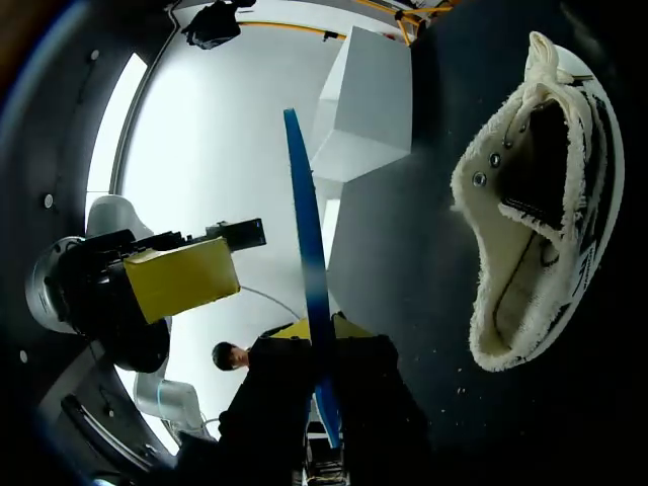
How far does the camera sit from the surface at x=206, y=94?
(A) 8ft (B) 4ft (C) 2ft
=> (B) 4ft
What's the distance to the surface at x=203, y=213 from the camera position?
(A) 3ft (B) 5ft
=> (B) 5ft
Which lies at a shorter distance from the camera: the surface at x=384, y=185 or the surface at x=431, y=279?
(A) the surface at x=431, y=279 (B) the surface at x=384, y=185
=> (A) the surface at x=431, y=279
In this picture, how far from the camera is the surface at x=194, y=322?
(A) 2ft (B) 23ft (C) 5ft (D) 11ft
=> (C) 5ft
